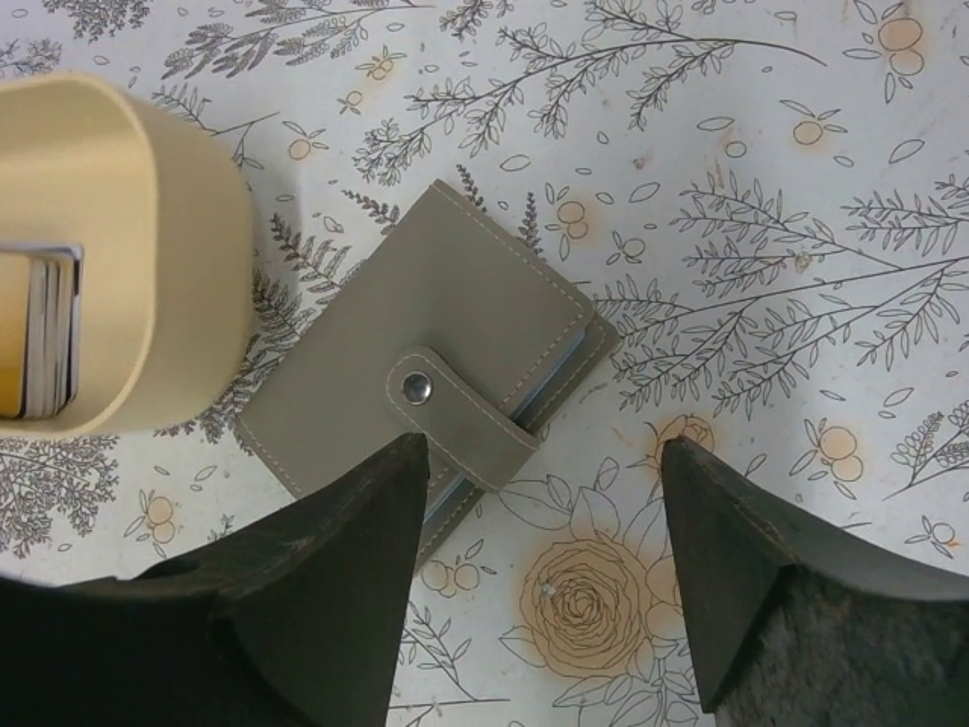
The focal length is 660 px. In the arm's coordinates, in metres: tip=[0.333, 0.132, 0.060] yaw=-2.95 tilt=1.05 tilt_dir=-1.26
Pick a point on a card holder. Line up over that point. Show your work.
Card holder: pixel (453, 344)
Spot straight below the gripper: (582, 459)
Gap right in the image ≈ -0.035 m
Gap up in the image ≈ 0.034 m
Image right, in the arm's axes = (cos(yaw), sin(yaw)) = (cos(-2.95), sin(-2.95)) = (-0.982, -0.190)
Image up, in the arm's axes = (-sin(yaw), cos(yaw)) = (0.190, -0.982)
Move = gap right · image right + gap up · image up = -0.035 · (-0.982, -0.190) + 0.034 · (0.190, -0.982) = (0.041, -0.027) m
Goal = tip + move = (0.333, 0.132) + (0.041, -0.027) = (0.374, 0.105) m
Length of the move = √(0.041² + (-0.027)²) = 0.049 m
Lined up to begin with (within 0.02 m)? 0.049 ≥ 0.02, so no
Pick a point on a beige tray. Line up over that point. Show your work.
Beige tray: pixel (43, 159)
Spot straight below the gripper: (582, 459)
Gap right in the image ≈ -0.187 m
Gap up in the image ≈ 0.106 m
Image right, in the arm's axes = (cos(yaw), sin(yaw)) = (cos(-2.95), sin(-2.95)) = (-0.982, -0.190)
Image up, in the arm's axes = (-sin(yaw), cos(yaw)) = (0.190, -0.982)
Move = gap right · image right + gap up · image up = -0.187 · (-0.982, -0.190) + 0.106 · (0.190, -0.982) = (0.204, -0.069) m
Goal = tip + move = (0.333, 0.132) + (0.204, -0.069) = (0.537, 0.063) m
Length of the move = √(0.204² + (-0.069)²) = 0.215 m
Lined up to begin with (within 0.02 m)? 0.215 ≥ 0.02, so no
